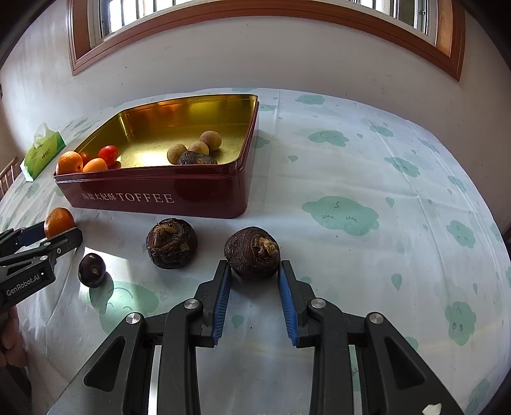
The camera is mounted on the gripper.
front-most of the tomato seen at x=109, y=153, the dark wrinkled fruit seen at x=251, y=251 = the dark wrinkled fruit
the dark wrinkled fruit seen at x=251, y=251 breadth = 1.2 inches
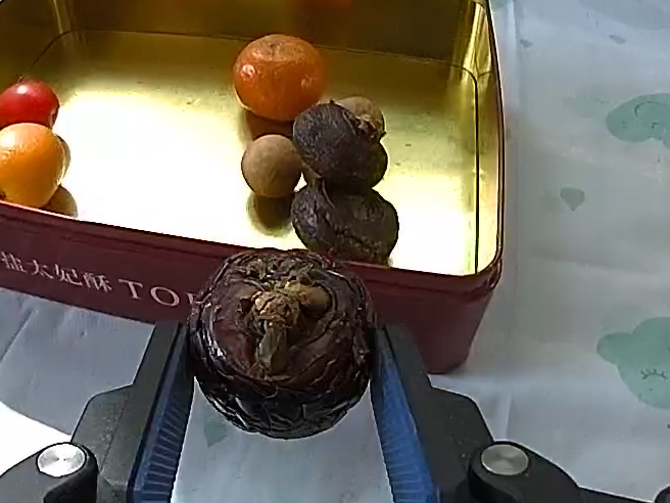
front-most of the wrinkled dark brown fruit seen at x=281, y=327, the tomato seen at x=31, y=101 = the wrinkled dark brown fruit
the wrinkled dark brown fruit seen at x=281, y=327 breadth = 1.3 inches
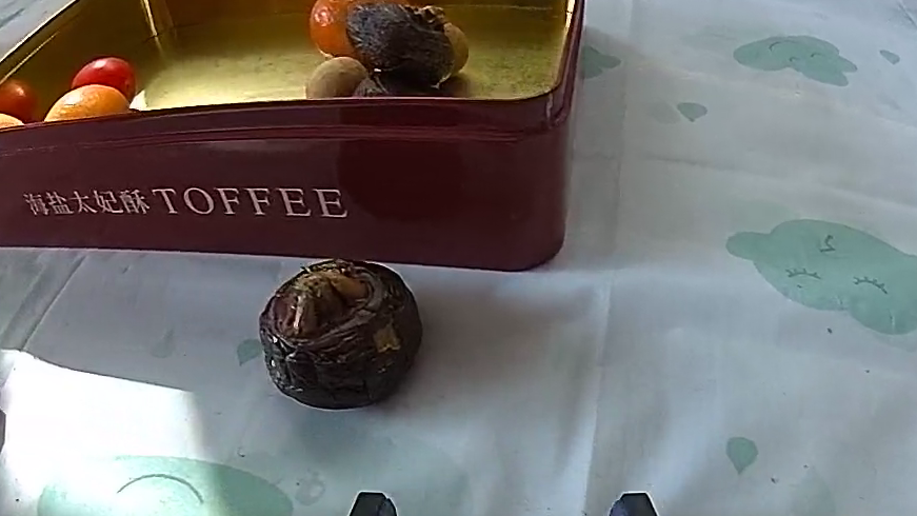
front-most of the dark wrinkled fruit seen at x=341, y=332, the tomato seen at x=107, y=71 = the dark wrinkled fruit
